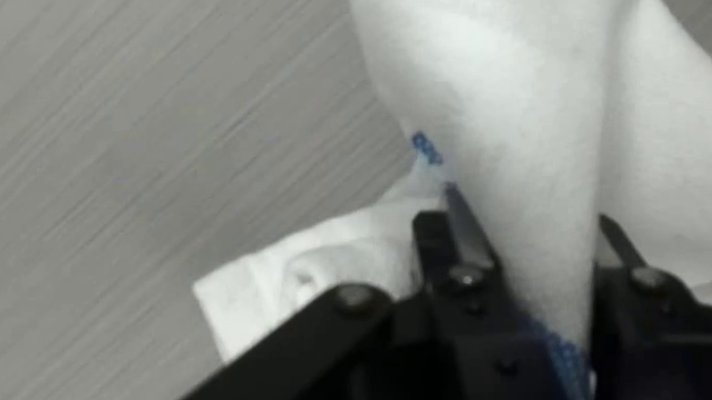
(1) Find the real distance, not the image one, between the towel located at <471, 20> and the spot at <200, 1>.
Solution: 14.0 centimeters
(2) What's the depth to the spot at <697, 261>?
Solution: 16.8 centimeters
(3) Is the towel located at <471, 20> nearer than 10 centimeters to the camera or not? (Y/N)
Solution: N
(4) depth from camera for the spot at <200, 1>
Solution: 25.6 centimeters
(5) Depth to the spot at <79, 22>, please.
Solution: 26.2 centimeters
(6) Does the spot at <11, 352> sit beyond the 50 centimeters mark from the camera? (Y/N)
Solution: N
